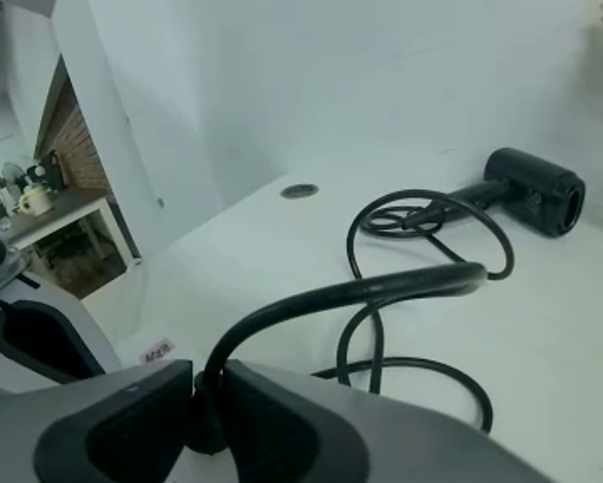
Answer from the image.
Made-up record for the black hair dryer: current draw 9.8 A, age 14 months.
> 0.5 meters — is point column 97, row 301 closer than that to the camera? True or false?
True.
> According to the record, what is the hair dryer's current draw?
The hair dryer's current draw is 9.8 A.
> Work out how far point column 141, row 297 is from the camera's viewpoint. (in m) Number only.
0.251
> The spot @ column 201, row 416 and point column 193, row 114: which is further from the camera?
point column 193, row 114
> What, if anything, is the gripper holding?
The gripper is holding a black cable between its fingers.
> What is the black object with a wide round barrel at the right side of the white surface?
It is a hair dryer.
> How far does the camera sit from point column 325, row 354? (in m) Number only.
0.176
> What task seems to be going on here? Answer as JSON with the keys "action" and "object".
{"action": "handling the cord", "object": "black hair dryer cord"}
